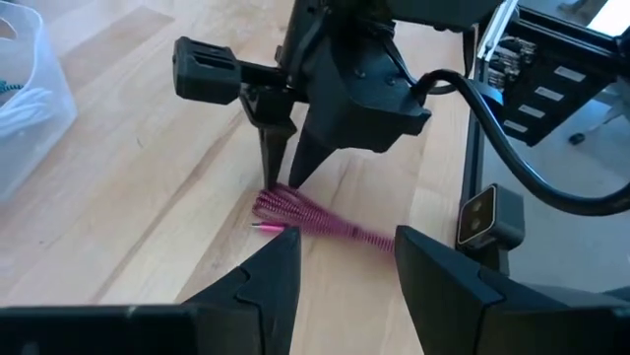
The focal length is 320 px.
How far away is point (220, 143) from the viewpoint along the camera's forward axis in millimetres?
293

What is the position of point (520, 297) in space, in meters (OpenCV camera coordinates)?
(0.039, 0.022, 0.061)

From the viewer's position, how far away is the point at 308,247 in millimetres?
252

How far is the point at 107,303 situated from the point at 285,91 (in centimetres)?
17.9

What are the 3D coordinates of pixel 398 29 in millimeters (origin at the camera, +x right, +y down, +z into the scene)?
(124, -233, 488)

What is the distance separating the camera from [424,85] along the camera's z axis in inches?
7.10

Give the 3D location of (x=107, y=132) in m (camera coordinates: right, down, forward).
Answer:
(-0.184, -0.042, 0.276)

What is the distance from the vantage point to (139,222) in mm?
237

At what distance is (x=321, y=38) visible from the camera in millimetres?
180

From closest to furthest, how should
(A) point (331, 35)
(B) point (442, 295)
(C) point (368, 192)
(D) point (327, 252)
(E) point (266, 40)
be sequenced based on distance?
(B) point (442, 295)
(A) point (331, 35)
(D) point (327, 252)
(C) point (368, 192)
(E) point (266, 40)

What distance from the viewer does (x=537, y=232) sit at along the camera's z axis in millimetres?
1381

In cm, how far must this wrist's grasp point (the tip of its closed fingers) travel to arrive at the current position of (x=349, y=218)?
16.7

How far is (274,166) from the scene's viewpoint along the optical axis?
0.816 feet

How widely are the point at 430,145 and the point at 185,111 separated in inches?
10.03

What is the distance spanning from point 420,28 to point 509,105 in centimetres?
23.2

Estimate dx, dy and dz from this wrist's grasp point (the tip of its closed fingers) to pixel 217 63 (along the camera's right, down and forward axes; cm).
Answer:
(-6.9, -8.8, 7.6)

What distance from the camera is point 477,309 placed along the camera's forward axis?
60mm

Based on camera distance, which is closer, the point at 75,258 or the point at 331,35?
the point at 331,35

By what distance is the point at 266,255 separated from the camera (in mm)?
81

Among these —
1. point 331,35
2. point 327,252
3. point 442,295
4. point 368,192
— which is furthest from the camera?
point 368,192

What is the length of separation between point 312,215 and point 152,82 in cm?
21.4

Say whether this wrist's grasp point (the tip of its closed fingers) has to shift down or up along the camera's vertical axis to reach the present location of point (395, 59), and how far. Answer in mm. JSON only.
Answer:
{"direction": "up", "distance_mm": 90}

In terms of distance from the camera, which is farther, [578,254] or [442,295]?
[578,254]

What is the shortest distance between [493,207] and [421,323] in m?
0.19

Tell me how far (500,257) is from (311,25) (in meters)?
0.21

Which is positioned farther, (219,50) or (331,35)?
(219,50)

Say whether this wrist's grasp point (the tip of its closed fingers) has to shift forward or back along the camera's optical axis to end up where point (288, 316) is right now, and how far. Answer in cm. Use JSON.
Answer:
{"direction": "back", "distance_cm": 2.6}
